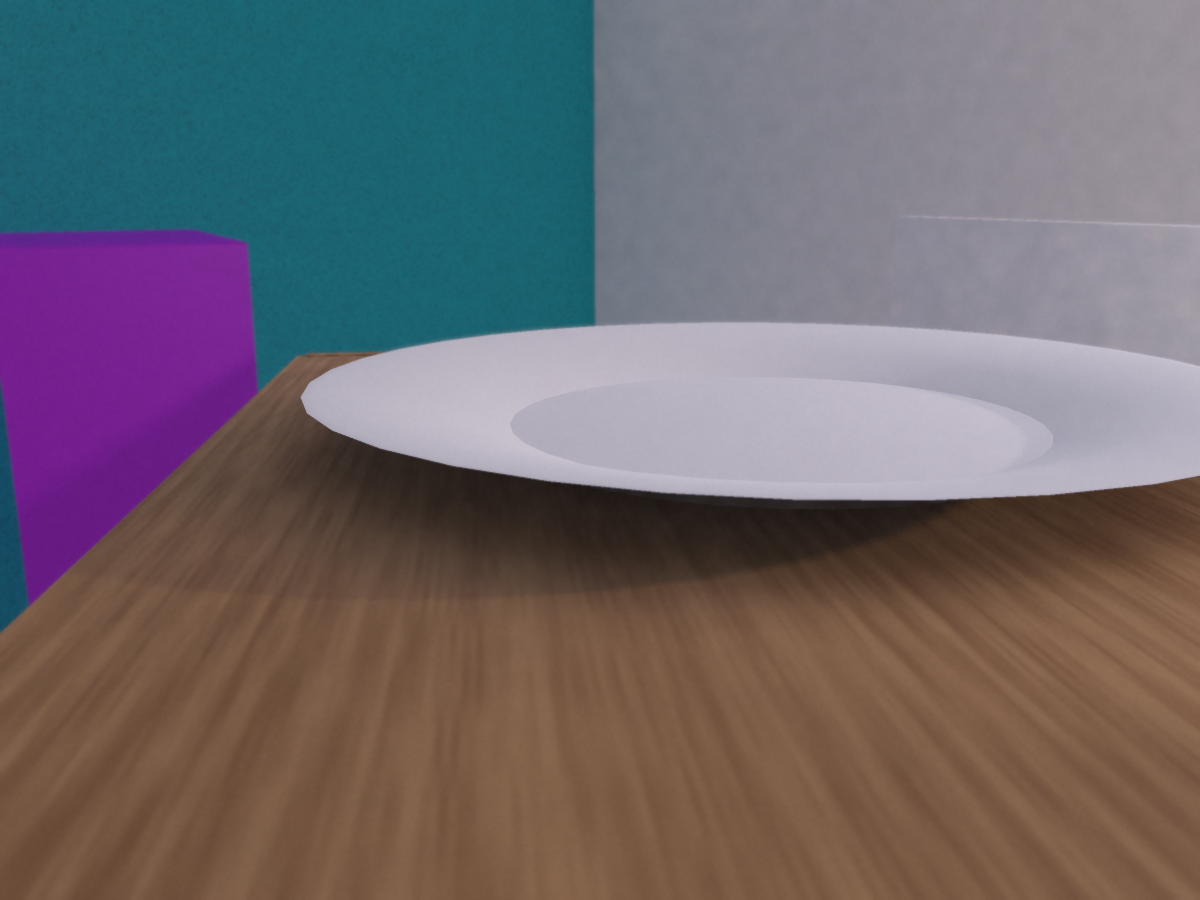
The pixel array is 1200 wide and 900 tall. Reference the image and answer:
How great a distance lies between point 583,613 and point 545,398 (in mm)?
170

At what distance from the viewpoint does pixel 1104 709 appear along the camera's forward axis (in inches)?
5.95

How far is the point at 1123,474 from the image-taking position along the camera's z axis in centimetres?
21.4

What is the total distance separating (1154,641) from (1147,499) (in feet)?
0.29

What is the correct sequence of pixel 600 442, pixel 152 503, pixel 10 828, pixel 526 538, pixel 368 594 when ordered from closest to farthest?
pixel 10 828 < pixel 368 594 < pixel 526 538 < pixel 152 503 < pixel 600 442

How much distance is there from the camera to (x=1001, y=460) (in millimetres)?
270

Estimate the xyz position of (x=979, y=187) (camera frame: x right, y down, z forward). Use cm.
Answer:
(104.9, -72.5, 315.6)

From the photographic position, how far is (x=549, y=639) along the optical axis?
6.89 inches

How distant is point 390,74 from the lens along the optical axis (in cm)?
348.8

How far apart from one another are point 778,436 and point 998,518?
0.234ft

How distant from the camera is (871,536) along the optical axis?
0.23 metres

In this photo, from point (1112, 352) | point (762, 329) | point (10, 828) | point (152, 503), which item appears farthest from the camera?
point (762, 329)

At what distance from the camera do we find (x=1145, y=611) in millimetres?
185

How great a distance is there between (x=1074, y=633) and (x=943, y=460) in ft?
0.32

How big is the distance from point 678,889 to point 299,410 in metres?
0.27

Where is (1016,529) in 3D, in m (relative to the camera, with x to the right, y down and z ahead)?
(0.084, 0.016, 0.230)

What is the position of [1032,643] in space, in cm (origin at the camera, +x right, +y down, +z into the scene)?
(6.5, 2.9, 17.3)

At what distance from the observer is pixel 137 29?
2932mm

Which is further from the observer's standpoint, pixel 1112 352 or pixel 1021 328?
pixel 1021 328

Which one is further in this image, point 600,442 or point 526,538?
point 600,442

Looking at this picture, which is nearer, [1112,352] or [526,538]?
[526,538]

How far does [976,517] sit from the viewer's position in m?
0.24

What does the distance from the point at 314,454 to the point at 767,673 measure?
0.17 m
